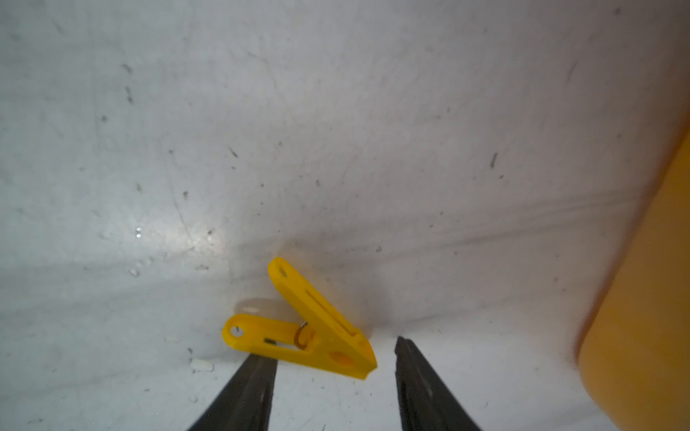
vertical gripper jog to the yellow clothespin at column 298, row 328 in wrist frame (m; positive means up)	0.014
the yellow clothespin at column 298, row 328 observed depth (m)	0.088
L/R offset from the gripper to the yellow clothespin at column 298, row 328 (m; positive means right)	-0.015
